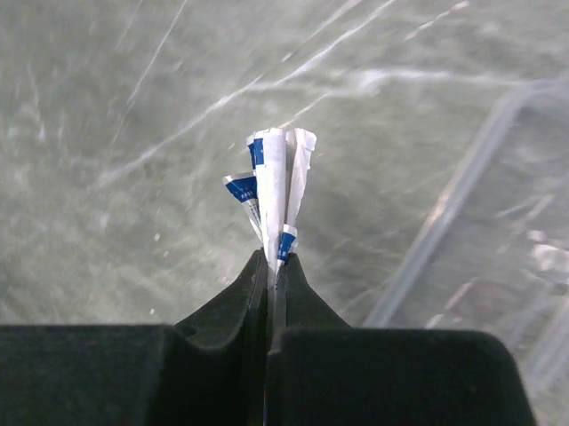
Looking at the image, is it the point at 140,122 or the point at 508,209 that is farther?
the point at 140,122

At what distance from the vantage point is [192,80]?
0.716 feet

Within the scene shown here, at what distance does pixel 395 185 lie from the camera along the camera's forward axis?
0.208 m

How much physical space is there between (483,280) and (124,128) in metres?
0.219

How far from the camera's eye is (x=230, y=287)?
0.104 meters

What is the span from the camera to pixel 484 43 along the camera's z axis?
0.650ft

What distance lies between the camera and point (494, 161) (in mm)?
201

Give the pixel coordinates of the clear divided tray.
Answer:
[547,222]

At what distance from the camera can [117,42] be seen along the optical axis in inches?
8.75

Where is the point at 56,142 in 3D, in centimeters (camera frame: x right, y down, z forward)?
(-13.6, -4.2, 23.0)

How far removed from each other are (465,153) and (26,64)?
0.846ft

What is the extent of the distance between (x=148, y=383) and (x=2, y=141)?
0.871ft

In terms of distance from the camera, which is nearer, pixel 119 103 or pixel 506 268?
pixel 506 268

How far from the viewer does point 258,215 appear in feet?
0.460

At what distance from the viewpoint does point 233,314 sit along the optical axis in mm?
85

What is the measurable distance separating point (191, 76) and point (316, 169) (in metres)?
0.088

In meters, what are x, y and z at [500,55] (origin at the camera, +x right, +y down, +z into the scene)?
(0.113, -0.083, 0.198)
